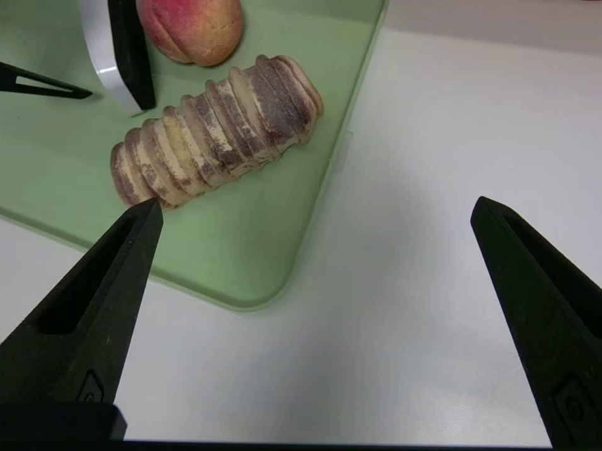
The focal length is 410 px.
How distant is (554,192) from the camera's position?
0.250m

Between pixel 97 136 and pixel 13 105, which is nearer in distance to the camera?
pixel 97 136

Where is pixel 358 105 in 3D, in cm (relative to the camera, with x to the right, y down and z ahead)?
(4.0, -8.4, 28.9)

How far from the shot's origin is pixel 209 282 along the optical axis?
27.8 centimetres

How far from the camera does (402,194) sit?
26.8 cm

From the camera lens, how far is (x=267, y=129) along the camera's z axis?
0.258 meters

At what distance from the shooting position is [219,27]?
0.279 m

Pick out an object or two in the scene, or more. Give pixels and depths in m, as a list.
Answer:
- roll (217,128): 0.257 m

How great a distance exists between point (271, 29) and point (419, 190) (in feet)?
0.558

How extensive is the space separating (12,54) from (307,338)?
0.377m

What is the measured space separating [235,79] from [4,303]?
254 mm

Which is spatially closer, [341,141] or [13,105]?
[341,141]

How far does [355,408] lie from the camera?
0.244 m

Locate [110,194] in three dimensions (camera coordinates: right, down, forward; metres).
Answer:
(-0.150, -0.024, 0.311)

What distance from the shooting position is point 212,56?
0.961ft

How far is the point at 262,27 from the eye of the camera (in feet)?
1.039

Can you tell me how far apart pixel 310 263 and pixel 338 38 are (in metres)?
0.168

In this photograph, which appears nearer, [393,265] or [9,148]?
[393,265]
